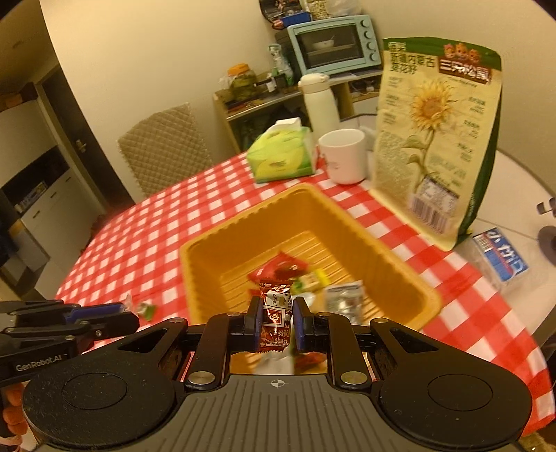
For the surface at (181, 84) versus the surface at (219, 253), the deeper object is the surface at (181, 84).
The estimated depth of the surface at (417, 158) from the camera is 11.7 inches.
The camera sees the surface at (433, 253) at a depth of 11.6 inches.
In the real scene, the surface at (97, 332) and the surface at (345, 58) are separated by 55.5 inches, point to point.
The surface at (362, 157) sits 16.8 inches from the camera.
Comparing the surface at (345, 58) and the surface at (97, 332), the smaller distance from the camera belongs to the surface at (97, 332).
